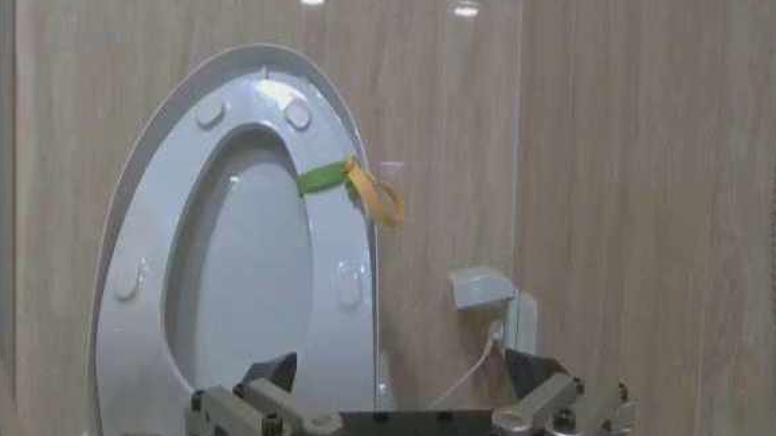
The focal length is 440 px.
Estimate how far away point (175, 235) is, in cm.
59.9
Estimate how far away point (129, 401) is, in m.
0.554
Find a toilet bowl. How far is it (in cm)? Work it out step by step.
Position in the image: (228, 271)
Endpoints: (95, 288), (375, 272)
Apparent size = sqrt((375 - 95)^2 + (288 - 272)^2) = 280 px
True size: about 38.5 cm
Depth = focal length * true size / apparent size = 440 * 38.5 / 280 = 60.5 cm
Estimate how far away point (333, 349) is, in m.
0.539
